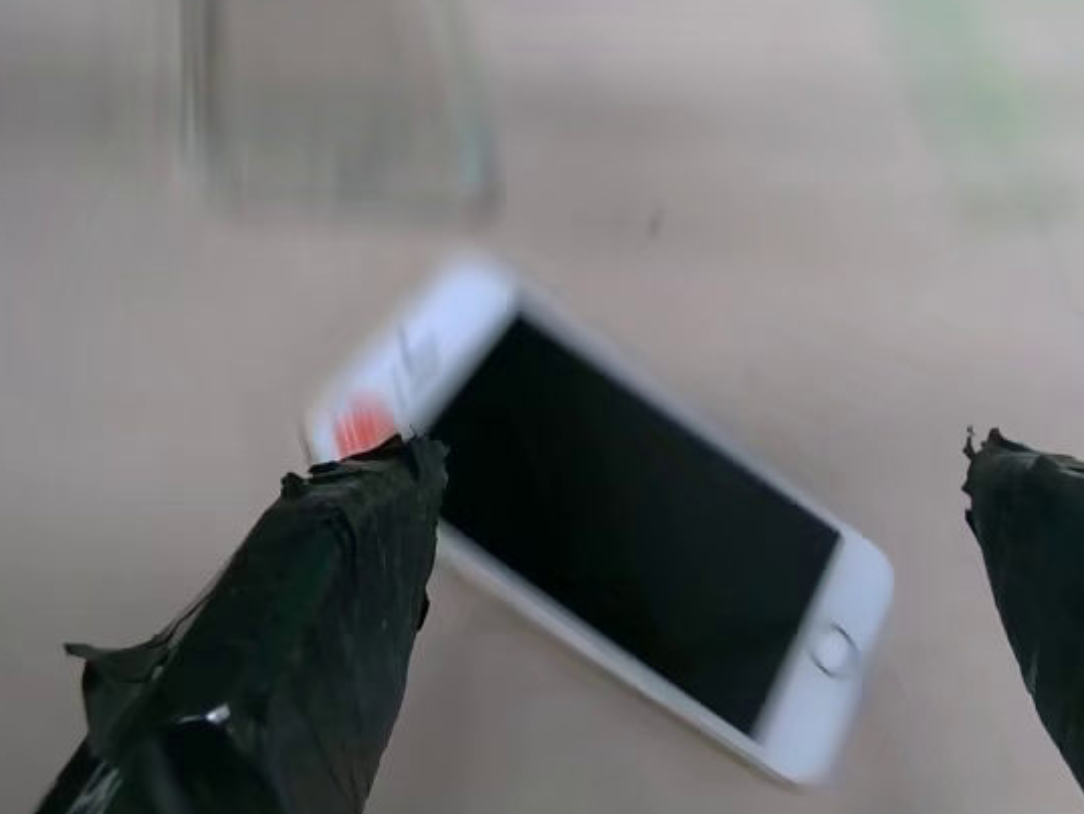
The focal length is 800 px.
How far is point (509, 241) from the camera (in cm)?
17.8
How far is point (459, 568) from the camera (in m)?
0.14
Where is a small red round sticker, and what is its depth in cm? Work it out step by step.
Pixel: (364, 427)
Edge pixels: (336, 431), (390, 413)
Size in the image = √((390 − 336)² + (431 − 413)²) = 57 px
Physical size ≈ 1.0 cm
Distance from the camera = focal length × physical size ÷ size in the image = 800 × 1.0 ÷ 57 = 14.0 cm
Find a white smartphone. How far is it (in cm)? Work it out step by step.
Pixel: (539, 398)
Edge pixels: (378, 340), (859, 696)
Size in the image = √((859 − 378)² + (696 − 340)²) = 598 px
Physical size ≈ 11.8 cm
Distance from the camera = focal length × physical size ÷ size in the image = 800 × 11.8 ÷ 598 = 15.8 cm
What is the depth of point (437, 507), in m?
0.10
